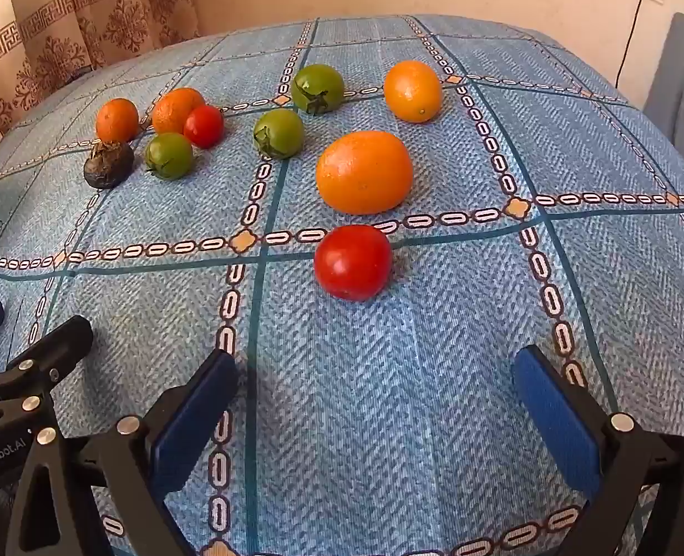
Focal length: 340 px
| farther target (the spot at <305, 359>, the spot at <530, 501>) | spot at <305, 359> |
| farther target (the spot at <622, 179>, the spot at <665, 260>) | spot at <622, 179> |
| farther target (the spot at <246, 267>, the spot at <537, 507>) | spot at <246, 267> |
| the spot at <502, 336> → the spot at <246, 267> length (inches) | 4 |
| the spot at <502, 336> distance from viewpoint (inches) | 4 |
